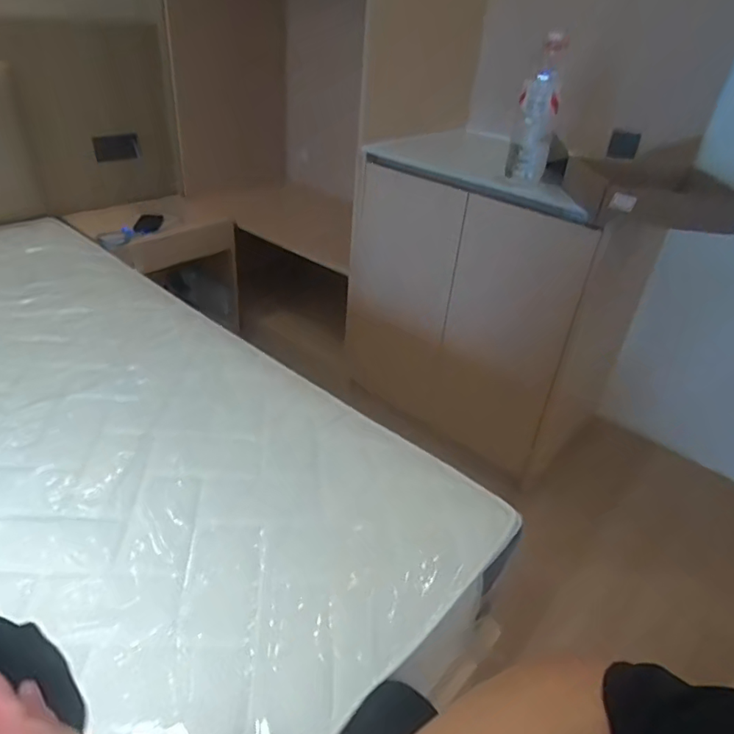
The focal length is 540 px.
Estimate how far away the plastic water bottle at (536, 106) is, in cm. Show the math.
Opposite edges: (554, 31), (521, 182)
Actual span ≈ 35.1 cm
Span in the image = sqrt((554 - 521)^2 + (182 - 31)^2) = 155 px
Depth = focal length * actual span / span in the image = 540 * 35.1 / 155 = 122.3 cm
